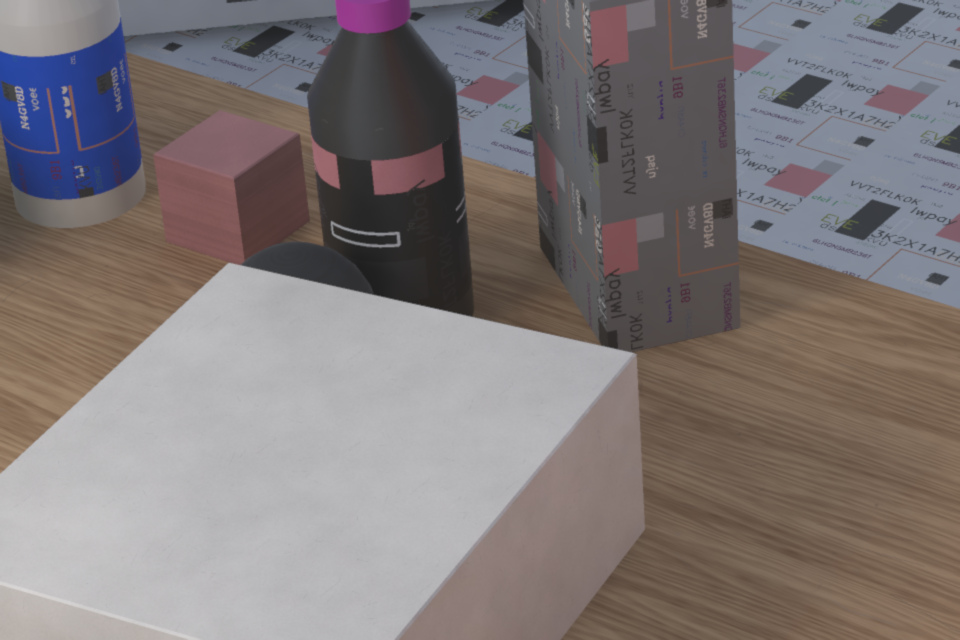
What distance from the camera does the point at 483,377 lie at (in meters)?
1.060

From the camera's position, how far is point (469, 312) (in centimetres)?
124.3

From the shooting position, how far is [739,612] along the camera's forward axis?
106.5 cm

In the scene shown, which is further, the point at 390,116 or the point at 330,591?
the point at 390,116

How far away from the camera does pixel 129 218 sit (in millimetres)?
1340

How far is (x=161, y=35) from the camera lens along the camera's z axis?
10.471 feet

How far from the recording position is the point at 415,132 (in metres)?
1.177

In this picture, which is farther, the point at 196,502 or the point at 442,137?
the point at 442,137

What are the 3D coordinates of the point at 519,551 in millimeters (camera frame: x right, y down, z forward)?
(14, 80, 1008)

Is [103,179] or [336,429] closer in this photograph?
[336,429]

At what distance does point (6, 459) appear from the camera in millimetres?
1181

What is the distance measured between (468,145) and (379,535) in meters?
1.966

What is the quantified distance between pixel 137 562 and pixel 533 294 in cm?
32.6

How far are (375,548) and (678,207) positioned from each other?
0.268 m

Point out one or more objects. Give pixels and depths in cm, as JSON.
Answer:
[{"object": "block", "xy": [232, 187], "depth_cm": 127.3}]

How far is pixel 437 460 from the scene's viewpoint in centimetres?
101.8

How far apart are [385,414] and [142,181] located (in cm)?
34.8

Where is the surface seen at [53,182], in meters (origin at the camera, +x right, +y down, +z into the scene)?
(-0.194, -0.063, 1.324)
